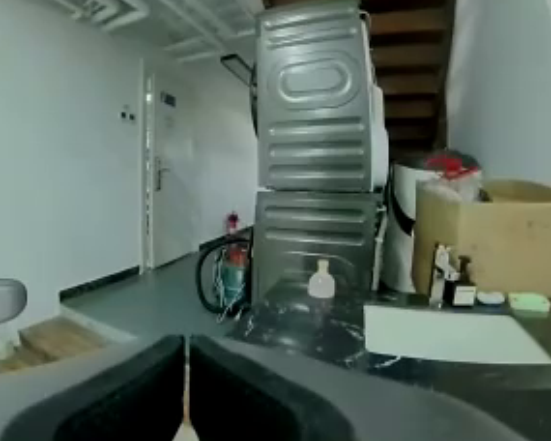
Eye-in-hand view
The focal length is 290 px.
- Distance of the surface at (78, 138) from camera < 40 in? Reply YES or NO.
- NO
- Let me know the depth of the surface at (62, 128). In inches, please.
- 63.4 in
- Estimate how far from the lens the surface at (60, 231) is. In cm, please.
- 168.2 cm
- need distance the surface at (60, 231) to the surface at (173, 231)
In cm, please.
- 136.7 cm
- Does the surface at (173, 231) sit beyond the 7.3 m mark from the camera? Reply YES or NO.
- NO
